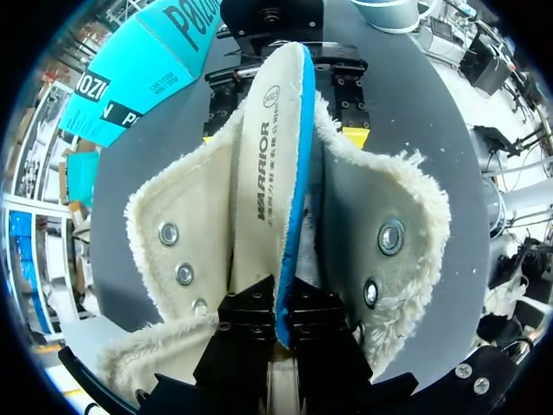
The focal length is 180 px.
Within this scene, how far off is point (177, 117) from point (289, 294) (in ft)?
0.777

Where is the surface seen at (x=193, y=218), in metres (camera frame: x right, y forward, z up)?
(-0.041, 0.084, -0.005)

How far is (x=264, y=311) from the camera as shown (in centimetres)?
7.1

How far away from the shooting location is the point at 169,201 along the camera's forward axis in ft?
0.231

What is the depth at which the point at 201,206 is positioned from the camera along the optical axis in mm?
89

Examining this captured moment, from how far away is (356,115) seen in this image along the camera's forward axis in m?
0.111

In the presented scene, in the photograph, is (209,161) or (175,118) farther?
(175,118)

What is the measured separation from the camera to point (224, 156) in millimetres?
103

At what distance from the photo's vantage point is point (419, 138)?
128 millimetres

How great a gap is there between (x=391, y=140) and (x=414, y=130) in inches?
1.31

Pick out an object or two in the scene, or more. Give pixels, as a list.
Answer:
- insole (268, 163)

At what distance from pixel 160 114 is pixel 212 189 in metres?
0.217

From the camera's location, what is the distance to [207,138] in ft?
0.418

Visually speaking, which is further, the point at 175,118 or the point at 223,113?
the point at 175,118

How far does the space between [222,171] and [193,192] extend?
25 mm

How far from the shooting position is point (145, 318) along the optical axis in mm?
172

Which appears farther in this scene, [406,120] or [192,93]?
[192,93]

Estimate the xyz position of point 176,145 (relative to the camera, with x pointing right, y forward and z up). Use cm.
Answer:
(-11.9, 18.7, 7.4)
